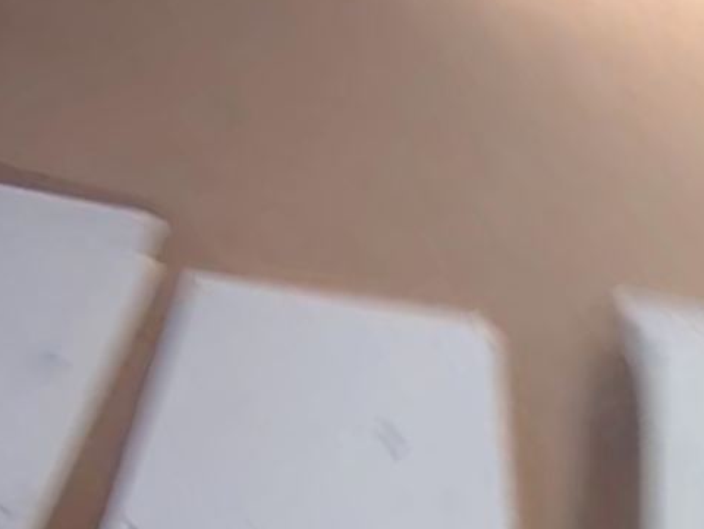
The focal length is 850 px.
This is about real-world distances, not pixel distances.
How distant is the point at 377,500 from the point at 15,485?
2.016ft

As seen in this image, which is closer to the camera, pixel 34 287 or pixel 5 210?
pixel 34 287

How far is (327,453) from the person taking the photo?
142.2cm

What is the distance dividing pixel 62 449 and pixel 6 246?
57.1cm

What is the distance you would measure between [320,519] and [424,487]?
17.0 centimetres

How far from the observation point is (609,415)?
175.9 cm

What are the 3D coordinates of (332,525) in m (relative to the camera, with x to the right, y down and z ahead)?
(-0.036, 0.408, 1.366)

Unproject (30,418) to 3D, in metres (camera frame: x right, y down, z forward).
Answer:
(-0.592, 0.286, 1.515)

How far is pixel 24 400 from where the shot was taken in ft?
5.07

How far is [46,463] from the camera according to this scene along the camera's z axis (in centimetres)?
144.4

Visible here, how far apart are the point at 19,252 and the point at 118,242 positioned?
0.723 feet

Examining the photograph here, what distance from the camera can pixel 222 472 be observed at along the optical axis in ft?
4.76

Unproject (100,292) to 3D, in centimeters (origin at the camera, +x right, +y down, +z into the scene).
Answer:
(-53.2, 6.0, 175.4)

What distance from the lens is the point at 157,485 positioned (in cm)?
147.4

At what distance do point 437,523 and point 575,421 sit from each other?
580 mm

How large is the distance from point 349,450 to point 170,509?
0.32m

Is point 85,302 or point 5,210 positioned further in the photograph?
point 5,210

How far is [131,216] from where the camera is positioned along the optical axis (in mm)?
1956

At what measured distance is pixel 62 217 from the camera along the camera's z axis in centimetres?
195.4

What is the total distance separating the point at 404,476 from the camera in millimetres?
1386
